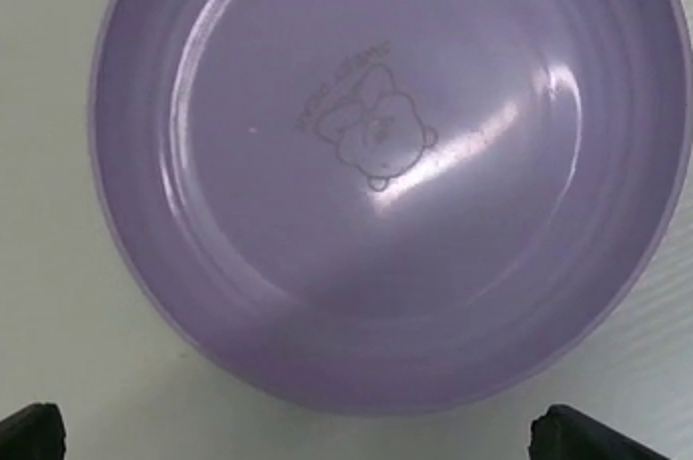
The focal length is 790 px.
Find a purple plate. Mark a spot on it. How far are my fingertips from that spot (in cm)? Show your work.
Where the fingertips would meet: pixel (294, 420), depth ~ 14.9 cm
Purple plate: pixel (395, 101), depth ~ 27.7 cm
Forward = object depth - fingertip depth = 27.7 - 14.9 = 12.8 cm
Right of the fingertips ~ 3.3 cm
Down from the fingertips ~ -9.4 cm
Straight-line distance = sqrt(forward**2 + right**2 + down**2) = sqrt(12.8**2 + 3.3**2 + (-9.4)**2) = 16.2 cm
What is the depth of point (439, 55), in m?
0.271
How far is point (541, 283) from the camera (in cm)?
27.1
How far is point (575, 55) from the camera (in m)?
0.261
